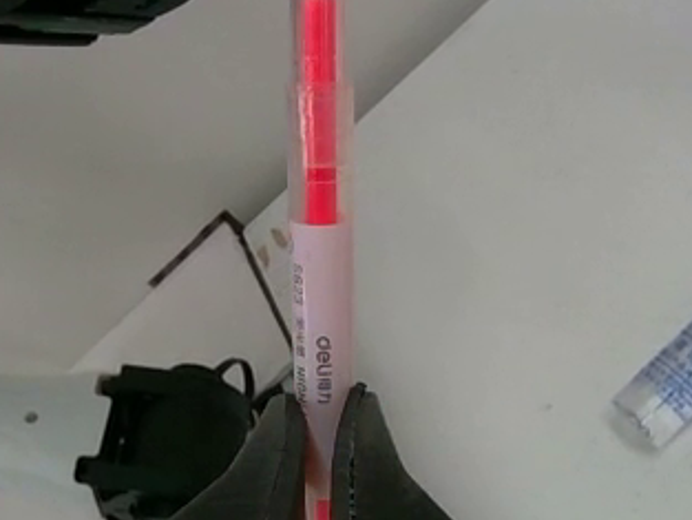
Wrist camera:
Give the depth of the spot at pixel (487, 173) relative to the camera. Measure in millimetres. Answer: 585 millimetres, roughly.
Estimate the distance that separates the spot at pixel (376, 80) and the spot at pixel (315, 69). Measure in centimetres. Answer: Around 62.0 centimetres, point to point.
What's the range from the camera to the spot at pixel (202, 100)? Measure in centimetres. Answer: The depth is 68.6 centimetres.
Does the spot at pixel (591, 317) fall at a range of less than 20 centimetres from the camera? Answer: no
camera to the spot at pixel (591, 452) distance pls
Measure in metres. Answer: 0.430 metres.
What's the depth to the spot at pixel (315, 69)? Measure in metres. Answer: It's about 0.122 metres away.
